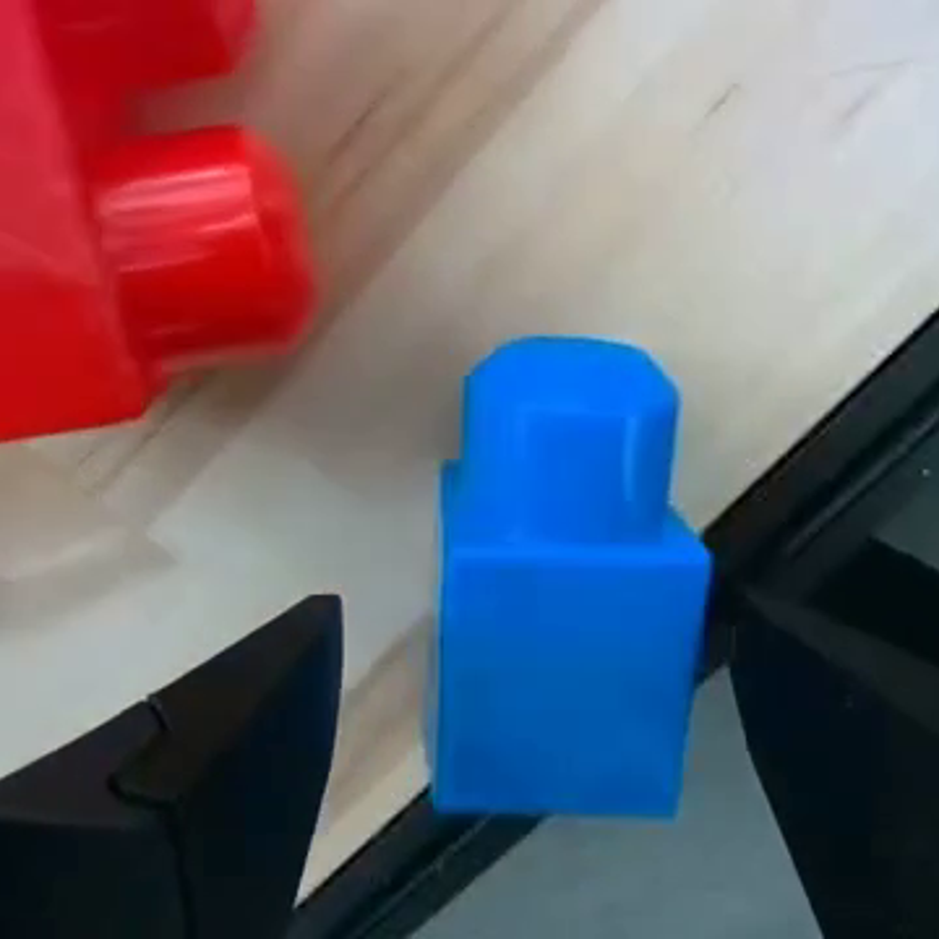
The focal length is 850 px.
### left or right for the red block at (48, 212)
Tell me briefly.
Left, as far as I can tell.

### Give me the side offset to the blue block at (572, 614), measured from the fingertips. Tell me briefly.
Looks like 0.3 centimetres to the right.

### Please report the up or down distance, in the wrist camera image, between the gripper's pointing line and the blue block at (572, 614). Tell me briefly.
Just 0.7 centimetres up.

